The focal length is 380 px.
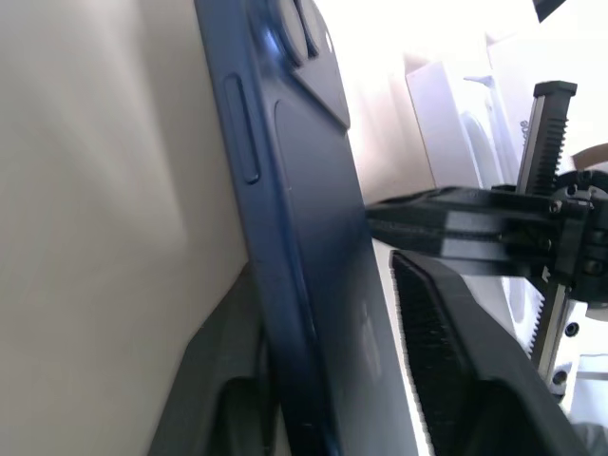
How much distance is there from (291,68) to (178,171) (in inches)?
1.35

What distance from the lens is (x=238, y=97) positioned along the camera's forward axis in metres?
0.061

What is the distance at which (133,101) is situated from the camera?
0.082 metres

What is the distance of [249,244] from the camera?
2.45 inches

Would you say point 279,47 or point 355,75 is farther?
point 355,75

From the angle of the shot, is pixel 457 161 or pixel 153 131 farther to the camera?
pixel 457 161

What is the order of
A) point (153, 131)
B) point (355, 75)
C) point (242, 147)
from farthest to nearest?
point (355, 75) > point (153, 131) > point (242, 147)

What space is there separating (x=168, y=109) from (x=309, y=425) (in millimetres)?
73

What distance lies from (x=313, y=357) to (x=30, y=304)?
0.049 m

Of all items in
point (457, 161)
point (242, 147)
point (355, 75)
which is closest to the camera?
point (242, 147)

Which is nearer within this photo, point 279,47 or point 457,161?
point 279,47

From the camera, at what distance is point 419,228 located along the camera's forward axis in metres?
0.121

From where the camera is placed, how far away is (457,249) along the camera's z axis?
0.125 metres

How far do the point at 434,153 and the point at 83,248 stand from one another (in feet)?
0.618

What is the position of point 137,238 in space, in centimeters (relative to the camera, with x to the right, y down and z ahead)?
(-3.5, 0.2, 7.7)

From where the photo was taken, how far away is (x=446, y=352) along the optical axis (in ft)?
0.210

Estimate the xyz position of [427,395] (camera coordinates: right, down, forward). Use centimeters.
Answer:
(2.4, 3.2, 7.1)

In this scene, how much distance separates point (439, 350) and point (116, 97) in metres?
0.082

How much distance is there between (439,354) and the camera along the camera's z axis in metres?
0.066

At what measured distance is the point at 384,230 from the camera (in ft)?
0.402

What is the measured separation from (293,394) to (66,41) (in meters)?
0.081

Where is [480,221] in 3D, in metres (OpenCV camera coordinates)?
(0.059, -0.003, 0.126)

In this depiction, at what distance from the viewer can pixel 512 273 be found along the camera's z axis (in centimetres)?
13.8
